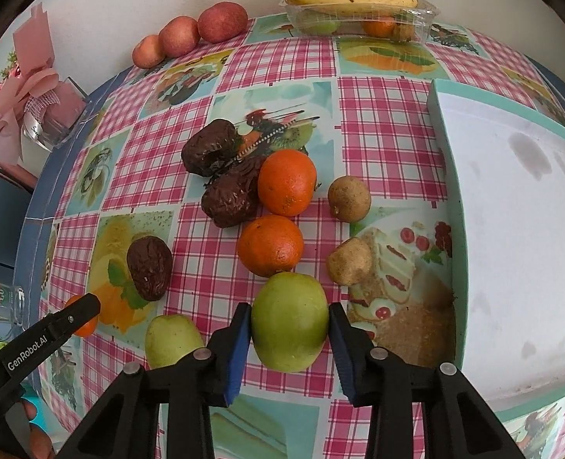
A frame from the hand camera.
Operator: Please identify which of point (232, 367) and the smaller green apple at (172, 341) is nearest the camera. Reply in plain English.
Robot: point (232, 367)
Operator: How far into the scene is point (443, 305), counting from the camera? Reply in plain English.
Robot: I'd estimate 4.3 inches.
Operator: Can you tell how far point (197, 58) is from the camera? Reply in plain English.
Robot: Roughly 10.4 inches.
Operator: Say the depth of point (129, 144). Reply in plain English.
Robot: The camera is 9.0 inches from point (129, 144).
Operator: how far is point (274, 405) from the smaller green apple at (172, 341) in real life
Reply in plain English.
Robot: Just about 2.8 inches.
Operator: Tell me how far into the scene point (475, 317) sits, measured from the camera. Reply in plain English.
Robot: Its depth is about 3.9 inches.
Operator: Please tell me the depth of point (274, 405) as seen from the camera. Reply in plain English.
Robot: Somewhere near 4.4 inches.
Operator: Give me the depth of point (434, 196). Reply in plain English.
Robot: Estimated at 5.2 inches.
